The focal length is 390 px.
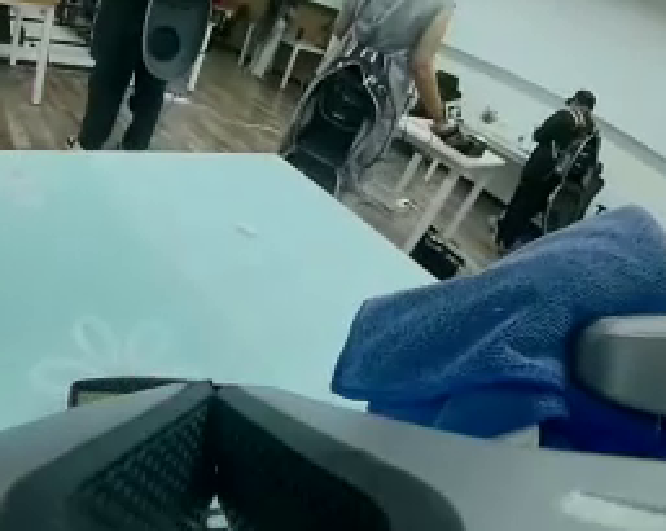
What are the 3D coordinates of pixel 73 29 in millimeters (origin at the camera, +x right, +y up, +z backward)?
(-2711, 2555, -3098)

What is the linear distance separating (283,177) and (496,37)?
4.61m

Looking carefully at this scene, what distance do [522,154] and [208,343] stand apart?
13.609 ft

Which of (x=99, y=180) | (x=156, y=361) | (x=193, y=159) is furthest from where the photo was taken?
(x=193, y=159)

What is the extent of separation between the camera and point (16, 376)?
0.24 meters

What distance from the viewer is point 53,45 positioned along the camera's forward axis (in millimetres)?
2566

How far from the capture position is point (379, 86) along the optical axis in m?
1.45

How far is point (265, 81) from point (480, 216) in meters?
3.43

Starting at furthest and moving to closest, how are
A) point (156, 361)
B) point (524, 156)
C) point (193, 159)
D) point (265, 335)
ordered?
point (524, 156) → point (193, 159) → point (265, 335) → point (156, 361)

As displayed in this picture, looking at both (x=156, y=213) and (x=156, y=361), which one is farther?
(x=156, y=213)

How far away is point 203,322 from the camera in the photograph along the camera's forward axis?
0.40m

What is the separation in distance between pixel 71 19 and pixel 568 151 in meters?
5.05

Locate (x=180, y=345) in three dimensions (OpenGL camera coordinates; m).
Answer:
(-0.142, -0.081, -0.357)

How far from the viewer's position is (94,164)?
51.6 centimetres

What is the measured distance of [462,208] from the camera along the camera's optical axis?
2817mm

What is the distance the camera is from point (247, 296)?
0.46 m

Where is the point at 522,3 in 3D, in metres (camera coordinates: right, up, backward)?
(2.314, 2.780, -3.845)

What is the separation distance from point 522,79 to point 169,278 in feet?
16.21

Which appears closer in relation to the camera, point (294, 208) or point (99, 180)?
point (99, 180)

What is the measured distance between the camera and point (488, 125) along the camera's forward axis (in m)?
4.31

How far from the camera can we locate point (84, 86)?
2.47 m

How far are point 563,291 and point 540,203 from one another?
3.70 meters
